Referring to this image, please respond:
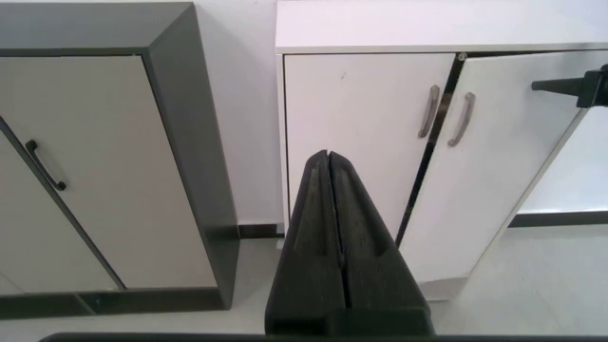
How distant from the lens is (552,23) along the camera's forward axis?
560mm

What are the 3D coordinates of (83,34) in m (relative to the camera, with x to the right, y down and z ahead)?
(-0.355, -0.229, 0.504)

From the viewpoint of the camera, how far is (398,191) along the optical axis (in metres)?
0.720

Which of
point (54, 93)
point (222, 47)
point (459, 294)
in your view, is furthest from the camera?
point (459, 294)

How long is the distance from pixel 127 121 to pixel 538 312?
1.287 metres

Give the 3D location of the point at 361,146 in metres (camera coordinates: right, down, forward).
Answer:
(0.119, -0.058, 0.625)

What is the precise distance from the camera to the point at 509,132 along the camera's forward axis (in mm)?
608

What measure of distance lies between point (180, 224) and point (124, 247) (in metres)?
0.170

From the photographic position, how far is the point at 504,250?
114.8cm

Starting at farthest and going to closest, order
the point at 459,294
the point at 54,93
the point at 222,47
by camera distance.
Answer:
1. the point at 459,294
2. the point at 222,47
3. the point at 54,93

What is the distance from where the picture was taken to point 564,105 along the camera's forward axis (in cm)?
57.2

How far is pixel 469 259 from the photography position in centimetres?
89.1

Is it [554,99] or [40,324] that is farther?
[40,324]

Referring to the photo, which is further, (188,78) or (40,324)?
(40,324)

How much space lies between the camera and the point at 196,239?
2.421 ft

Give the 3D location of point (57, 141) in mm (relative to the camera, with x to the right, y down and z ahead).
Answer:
(-435, -62, 554)

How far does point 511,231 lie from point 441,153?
807mm

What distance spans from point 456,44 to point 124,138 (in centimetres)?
58.3

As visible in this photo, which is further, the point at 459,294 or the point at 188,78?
the point at 459,294

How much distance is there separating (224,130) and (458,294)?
87.7 centimetres

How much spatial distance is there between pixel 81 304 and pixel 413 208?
38.43 inches

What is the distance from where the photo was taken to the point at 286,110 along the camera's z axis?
0.558 metres

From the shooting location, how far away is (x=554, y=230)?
121.2cm
